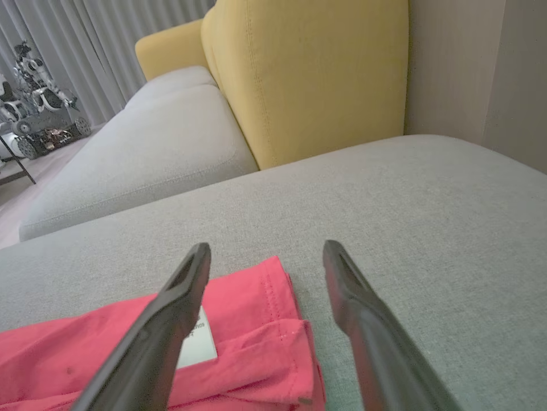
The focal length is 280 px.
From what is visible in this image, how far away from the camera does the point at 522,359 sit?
0.16 meters

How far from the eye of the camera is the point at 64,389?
16.9 centimetres

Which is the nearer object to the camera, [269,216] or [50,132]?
[269,216]

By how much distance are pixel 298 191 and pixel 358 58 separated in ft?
0.99

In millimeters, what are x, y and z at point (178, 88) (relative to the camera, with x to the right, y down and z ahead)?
(-509, -623, 1537)

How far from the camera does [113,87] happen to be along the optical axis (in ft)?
10.79

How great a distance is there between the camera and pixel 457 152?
0.38m

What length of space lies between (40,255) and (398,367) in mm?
455

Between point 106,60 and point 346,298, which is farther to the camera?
point 106,60

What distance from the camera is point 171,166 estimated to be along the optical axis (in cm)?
61.6

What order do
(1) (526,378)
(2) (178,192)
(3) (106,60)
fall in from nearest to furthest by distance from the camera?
(1) (526,378), (2) (178,192), (3) (106,60)

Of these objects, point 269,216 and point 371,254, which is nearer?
point 371,254

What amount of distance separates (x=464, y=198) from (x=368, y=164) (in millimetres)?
129

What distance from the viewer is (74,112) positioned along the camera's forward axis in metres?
2.98

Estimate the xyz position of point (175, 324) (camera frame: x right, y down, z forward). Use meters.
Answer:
(-0.026, 0.032, 0.072)

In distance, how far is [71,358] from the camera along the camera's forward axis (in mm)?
181

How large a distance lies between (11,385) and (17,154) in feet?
11.71

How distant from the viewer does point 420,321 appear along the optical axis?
184 millimetres

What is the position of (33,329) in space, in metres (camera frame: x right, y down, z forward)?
(-0.202, 0.103, 0.215)

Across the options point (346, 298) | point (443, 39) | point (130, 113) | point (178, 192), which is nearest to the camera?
point (346, 298)

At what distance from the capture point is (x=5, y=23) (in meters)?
2.76

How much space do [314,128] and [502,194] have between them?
13.25 inches

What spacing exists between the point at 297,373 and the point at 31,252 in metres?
0.42
